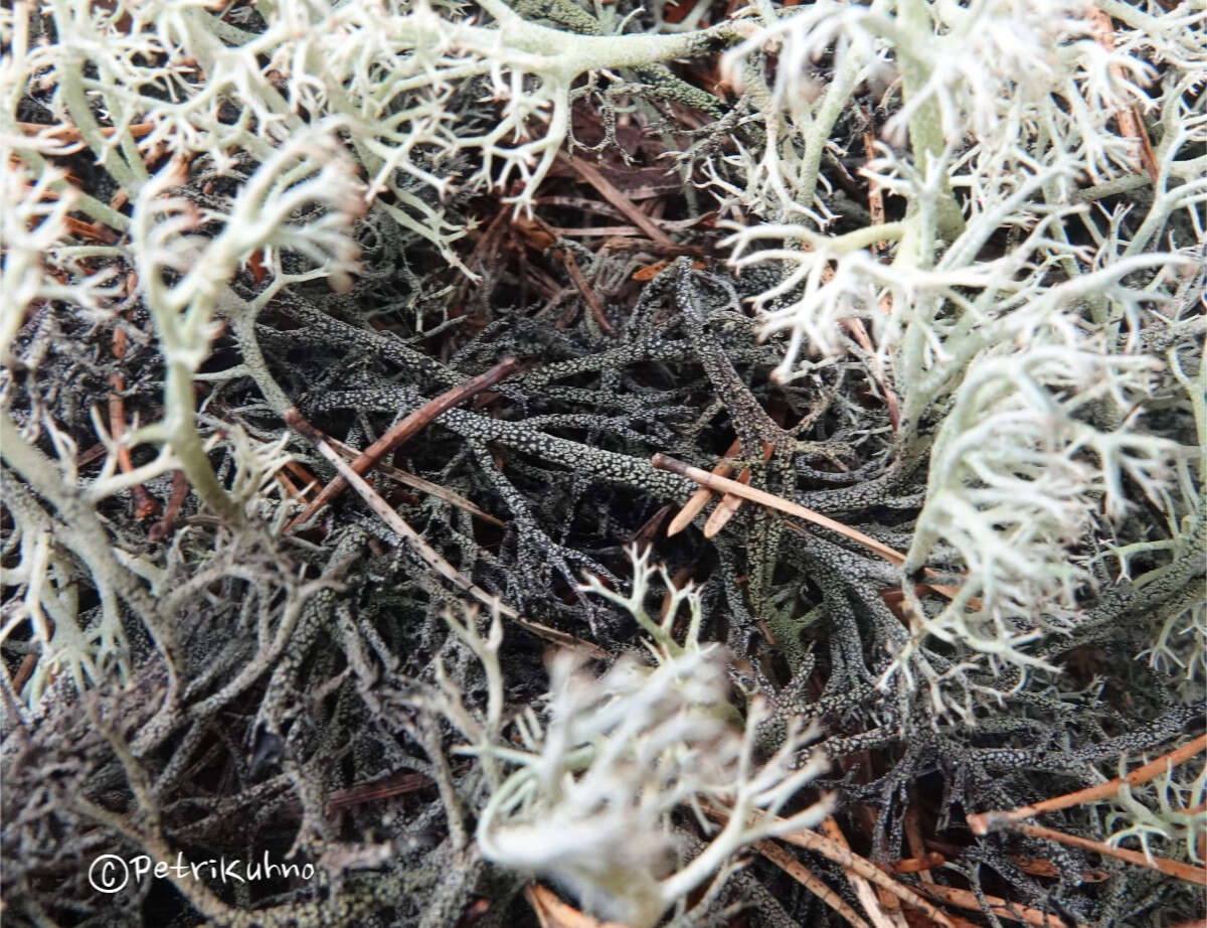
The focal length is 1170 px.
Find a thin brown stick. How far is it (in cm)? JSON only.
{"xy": [424, 547], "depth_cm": 8.3}
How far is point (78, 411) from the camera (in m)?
0.085
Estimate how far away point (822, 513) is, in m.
0.086
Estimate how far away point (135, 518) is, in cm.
8.3
